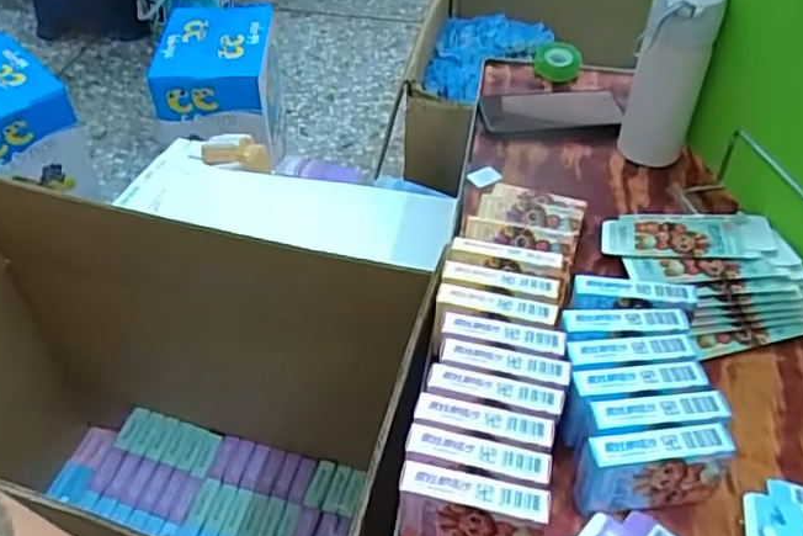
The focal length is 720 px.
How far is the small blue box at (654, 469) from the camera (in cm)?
48.8
